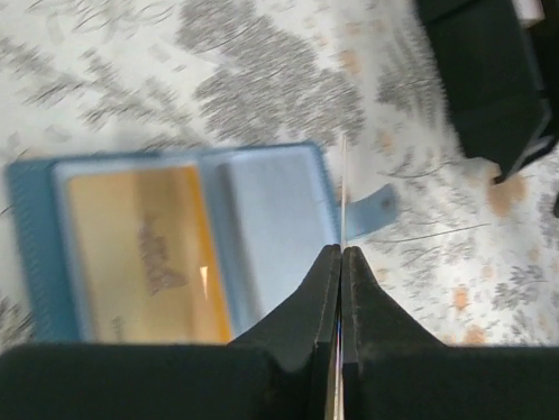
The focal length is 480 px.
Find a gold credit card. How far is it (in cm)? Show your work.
Location: (154, 302)
Edges: (81, 266), (214, 251)
Size in the image = √((214 − 81)² + (266 − 251)²) = 134 px
Actual size ≈ 5.3 cm
Distance from the camera = focal length × actual size / size in the image = 480 × 5.3 / 134 = 19.0 cm
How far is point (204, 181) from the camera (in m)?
0.221
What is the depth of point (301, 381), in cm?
4.2
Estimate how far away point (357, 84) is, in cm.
32.6
